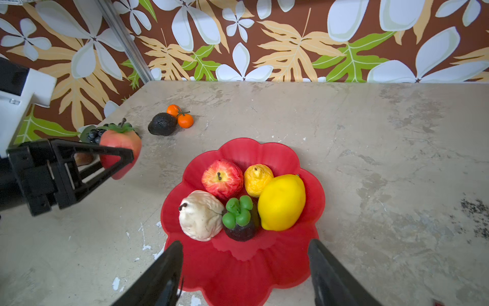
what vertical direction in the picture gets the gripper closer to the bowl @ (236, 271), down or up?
Down
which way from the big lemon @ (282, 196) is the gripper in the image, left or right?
Left
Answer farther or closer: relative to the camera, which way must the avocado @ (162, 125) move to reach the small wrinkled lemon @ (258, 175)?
Closer
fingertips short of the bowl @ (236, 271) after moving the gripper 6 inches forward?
No
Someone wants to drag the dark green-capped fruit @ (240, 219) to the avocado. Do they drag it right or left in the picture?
Left
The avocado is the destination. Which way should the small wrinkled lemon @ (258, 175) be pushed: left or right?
Left
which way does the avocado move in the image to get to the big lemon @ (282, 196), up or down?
Down
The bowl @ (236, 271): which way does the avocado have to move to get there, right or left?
Right
